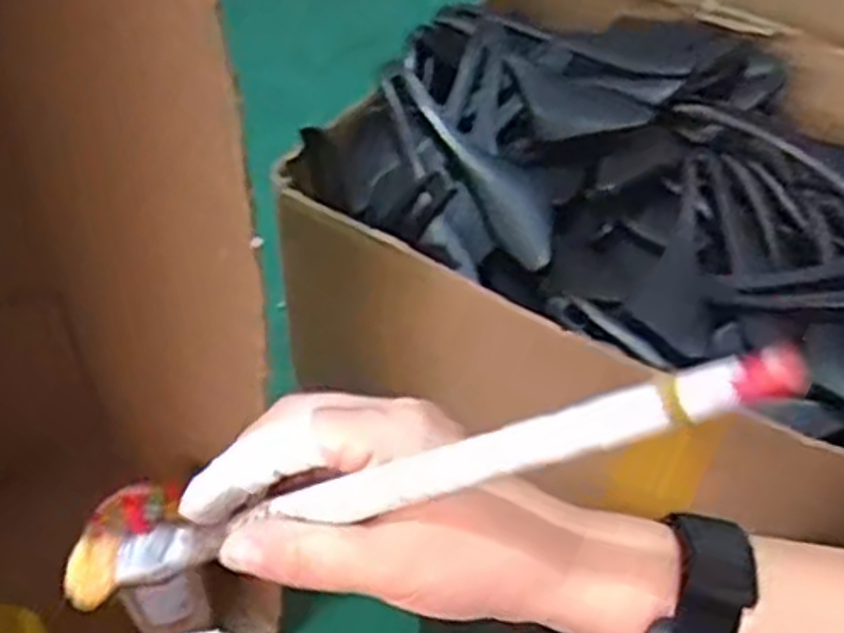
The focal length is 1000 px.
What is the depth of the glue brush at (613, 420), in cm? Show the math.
Opposite edges: (67, 562), (788, 345)
Real size across the view: about 25.2 cm
Size in the image = sqrt((788 - 67)^2 + (562 - 345)^2) = 753 px
Distance from the camera = focal length * real size / size in the image = 1000 * 25.2 / 753 = 33.5 cm
